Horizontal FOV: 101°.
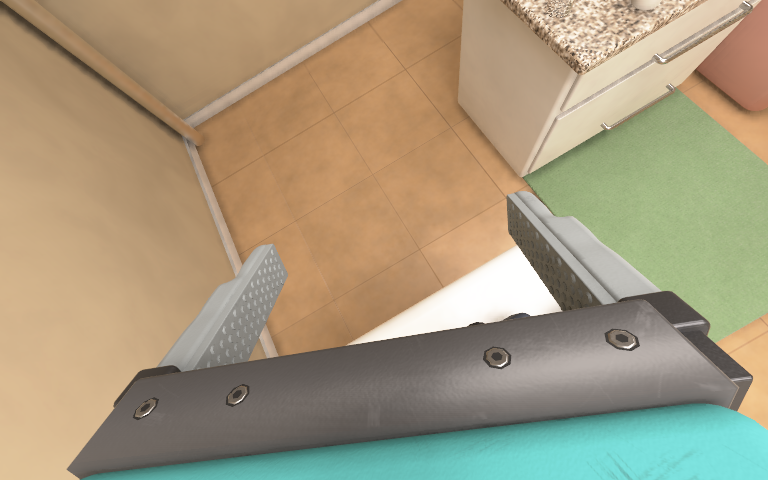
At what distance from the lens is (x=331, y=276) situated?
4.811 ft

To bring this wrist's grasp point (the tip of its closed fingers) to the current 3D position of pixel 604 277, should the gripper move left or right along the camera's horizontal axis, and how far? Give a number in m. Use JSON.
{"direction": "right", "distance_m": 0.055}

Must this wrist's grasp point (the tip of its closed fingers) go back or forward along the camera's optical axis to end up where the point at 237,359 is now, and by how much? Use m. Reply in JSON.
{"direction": "back", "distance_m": 0.042}

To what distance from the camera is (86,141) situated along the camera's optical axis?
1.064 metres

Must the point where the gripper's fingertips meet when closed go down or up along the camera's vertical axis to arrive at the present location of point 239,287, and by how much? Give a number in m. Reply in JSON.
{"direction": "down", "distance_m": 0.020}

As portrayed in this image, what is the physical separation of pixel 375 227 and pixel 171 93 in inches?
51.14

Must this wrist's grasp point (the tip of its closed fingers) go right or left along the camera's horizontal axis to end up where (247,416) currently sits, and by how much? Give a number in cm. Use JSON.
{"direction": "left", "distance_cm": 2.7}

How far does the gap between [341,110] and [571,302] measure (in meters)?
1.795

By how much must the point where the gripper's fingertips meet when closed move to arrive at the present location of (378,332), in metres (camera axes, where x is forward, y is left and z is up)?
(0.369, 0.011, -0.154)

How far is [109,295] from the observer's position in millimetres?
831

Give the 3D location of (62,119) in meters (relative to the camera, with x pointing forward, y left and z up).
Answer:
(1.019, 1.035, 0.388)

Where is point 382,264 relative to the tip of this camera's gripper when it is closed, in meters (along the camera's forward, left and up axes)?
(1.285, 0.009, -0.112)

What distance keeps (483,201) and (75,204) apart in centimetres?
142.6

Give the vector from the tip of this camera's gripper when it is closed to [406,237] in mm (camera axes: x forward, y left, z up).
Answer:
(1299, -101, 10)

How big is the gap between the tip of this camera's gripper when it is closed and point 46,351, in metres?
0.864

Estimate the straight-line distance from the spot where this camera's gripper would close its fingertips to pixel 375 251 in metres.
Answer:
1.310

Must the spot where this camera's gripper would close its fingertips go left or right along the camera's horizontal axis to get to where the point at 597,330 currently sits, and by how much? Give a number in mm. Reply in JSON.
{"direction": "right", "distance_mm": 35}

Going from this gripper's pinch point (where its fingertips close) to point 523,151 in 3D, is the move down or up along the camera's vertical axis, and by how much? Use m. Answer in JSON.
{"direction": "up", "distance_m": 0.355}

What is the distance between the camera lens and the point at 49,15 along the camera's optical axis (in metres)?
1.114

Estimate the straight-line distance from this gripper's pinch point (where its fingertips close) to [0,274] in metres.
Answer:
0.914
